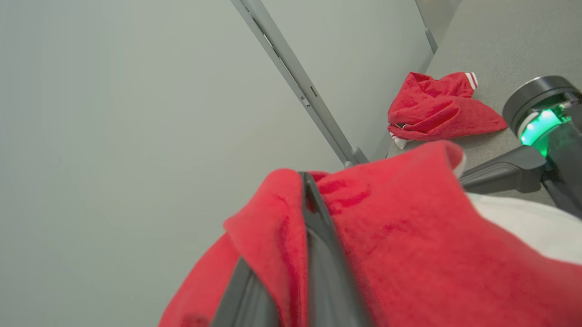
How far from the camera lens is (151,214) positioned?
18.15 inches

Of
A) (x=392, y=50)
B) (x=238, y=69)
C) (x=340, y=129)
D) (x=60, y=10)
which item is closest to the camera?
(x=60, y=10)

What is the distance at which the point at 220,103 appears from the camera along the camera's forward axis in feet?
1.829

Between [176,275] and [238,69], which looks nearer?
[176,275]

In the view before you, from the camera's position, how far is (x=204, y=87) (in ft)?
1.755

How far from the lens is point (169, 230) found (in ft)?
1.579

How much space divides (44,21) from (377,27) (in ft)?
3.091

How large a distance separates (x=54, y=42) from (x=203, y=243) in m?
0.412

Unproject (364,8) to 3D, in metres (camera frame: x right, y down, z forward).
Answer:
(0.256, -0.535, 0.902)

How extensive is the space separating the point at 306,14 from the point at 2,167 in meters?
0.720

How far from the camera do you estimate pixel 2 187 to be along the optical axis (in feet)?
1.085

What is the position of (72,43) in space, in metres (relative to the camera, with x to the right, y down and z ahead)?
(-0.336, -0.185, 0.386)

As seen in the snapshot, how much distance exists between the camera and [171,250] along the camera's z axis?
1.583 feet

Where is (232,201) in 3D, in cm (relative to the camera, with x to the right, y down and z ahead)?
(-12.4, 8.2, 56.9)

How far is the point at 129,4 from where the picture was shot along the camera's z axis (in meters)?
0.441

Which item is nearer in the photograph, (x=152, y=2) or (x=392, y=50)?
(x=152, y=2)

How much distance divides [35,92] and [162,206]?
0.829 ft

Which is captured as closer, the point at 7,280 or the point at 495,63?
the point at 7,280

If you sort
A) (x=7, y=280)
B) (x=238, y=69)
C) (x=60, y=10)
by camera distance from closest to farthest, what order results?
1. (x=7, y=280)
2. (x=60, y=10)
3. (x=238, y=69)

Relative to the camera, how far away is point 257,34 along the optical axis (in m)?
0.627

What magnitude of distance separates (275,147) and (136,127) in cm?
30.7

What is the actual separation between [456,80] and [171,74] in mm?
582

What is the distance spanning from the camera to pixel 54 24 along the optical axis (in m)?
0.370
